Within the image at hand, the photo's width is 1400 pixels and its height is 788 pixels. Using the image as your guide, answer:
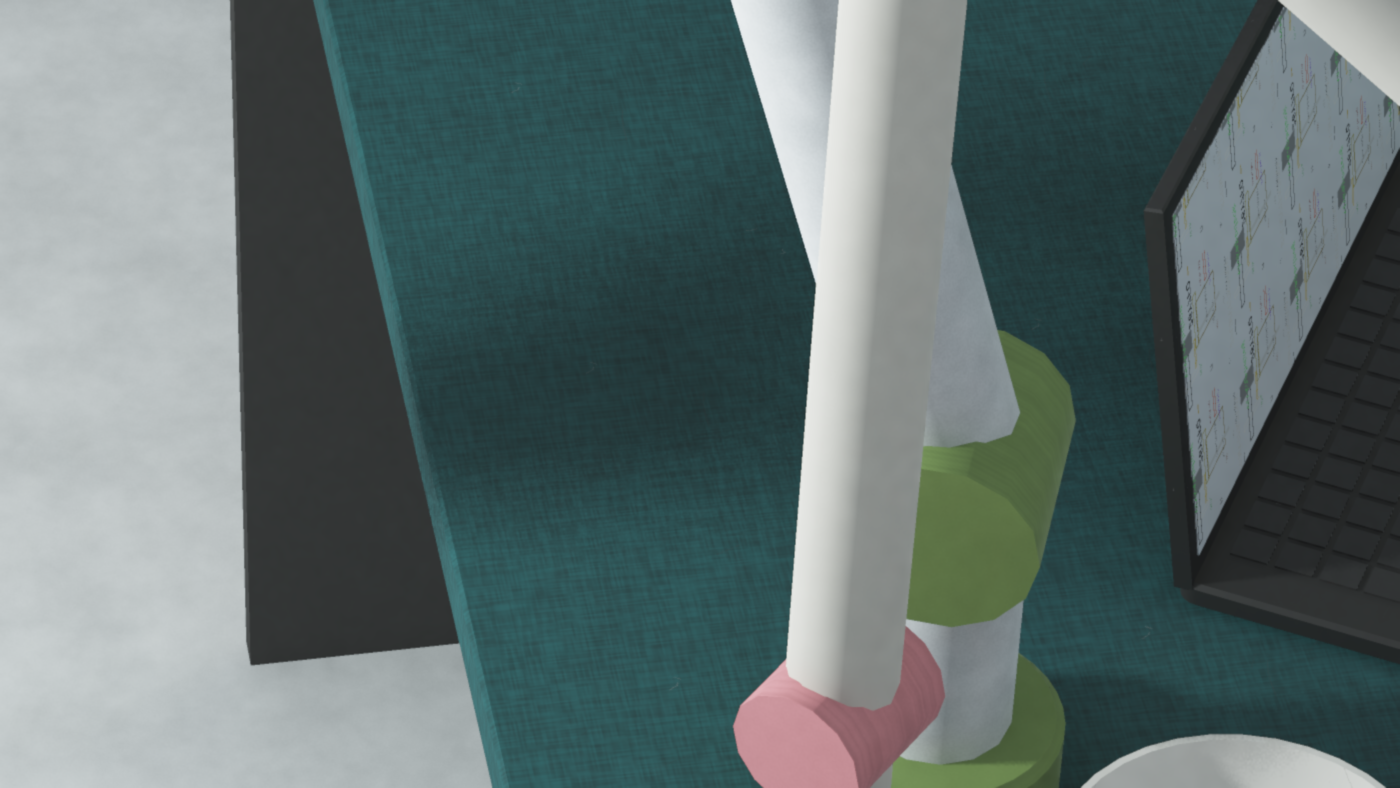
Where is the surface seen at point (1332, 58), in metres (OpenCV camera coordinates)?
(0.266, -0.141, 2.390)

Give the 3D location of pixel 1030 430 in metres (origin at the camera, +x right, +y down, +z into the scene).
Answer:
(0.123, 0.014, 2.114)

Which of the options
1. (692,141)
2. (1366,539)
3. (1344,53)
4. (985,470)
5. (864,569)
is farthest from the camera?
(692,141)

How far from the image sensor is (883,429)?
1.903 meters

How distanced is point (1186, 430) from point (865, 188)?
46.4 centimetres

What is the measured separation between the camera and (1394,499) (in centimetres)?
235.2

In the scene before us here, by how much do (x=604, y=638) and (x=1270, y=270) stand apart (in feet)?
1.043

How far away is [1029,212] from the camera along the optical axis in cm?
250.6

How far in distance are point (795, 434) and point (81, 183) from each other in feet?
4.204

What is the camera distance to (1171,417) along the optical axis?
2258mm

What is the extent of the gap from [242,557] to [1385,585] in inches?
45.55

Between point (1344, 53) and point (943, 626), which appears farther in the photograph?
point (943, 626)

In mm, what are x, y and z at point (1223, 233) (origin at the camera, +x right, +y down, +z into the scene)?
(210, -64, 2275)

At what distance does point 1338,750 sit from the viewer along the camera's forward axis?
7.407ft

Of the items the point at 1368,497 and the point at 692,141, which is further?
the point at 692,141

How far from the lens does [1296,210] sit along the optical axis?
237.2 cm

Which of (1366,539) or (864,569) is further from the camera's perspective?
(1366,539)

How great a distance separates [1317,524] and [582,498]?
0.997ft

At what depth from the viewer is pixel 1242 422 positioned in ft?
7.685

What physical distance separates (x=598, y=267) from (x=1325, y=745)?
40.9cm

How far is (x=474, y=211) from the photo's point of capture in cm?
249.3

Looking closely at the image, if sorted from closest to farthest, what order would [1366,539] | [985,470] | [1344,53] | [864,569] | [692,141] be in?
[1344,53], [864,569], [985,470], [1366,539], [692,141]

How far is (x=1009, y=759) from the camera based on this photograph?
7.210ft
